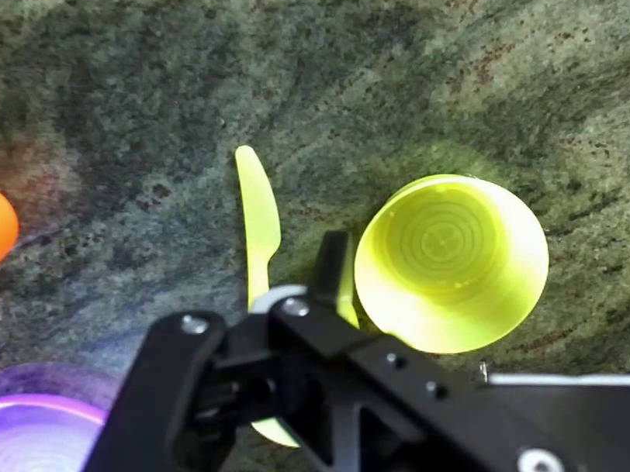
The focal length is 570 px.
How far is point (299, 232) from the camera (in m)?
0.386
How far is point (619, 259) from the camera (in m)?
0.410
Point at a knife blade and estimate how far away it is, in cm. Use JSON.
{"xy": [257, 217], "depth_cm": 37.8}
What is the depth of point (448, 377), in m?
0.088
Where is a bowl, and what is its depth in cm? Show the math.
Pixel: (451, 262)
Endpoints: (370, 221), (534, 308)
Size in the image = √((534 - 370)² + (308 - 221)²) = 186 px
Physical size ≈ 12.1 cm
Distance from the camera = focal length · physical size / size in the image = 570 · 12.1 / 186 = 37.1 cm
